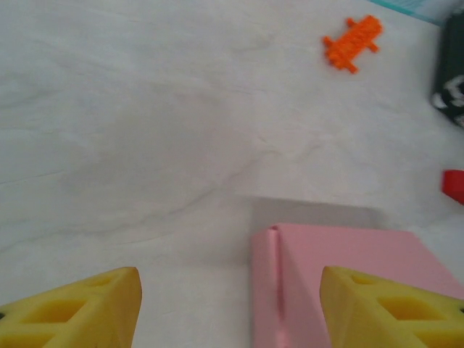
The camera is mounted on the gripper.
Which half of the picture (right or left) would you mask so that the orange toy brick at <344, 50> disappears? Return JSON.
=> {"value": "right"}
After turning the printed photo 180 degrees, which side of the orange toy brick at <344, 50> is the small red block at <453, 177> on, left or right? Return JSON.
=> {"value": "left"}
Turn the image a quarter turn anticlockwise: which of the orange toy brick at <344, 50> or the small red block at <453, 177> is then nearer the left-hand edge? Return JSON.
=> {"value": "the orange toy brick"}
If a grasp were aimed at the exact centre of this view, on which side of the small red block at <453, 177> would the gripper close, right or left? Return JSON.
=> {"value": "left"}
